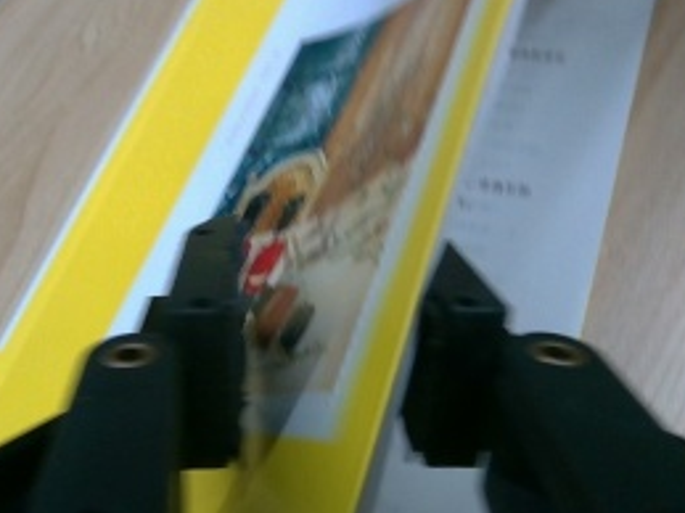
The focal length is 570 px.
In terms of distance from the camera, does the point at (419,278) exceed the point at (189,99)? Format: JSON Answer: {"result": false}
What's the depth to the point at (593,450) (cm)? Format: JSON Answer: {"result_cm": 6.2}
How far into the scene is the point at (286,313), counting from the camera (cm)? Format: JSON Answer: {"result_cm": 10.3}
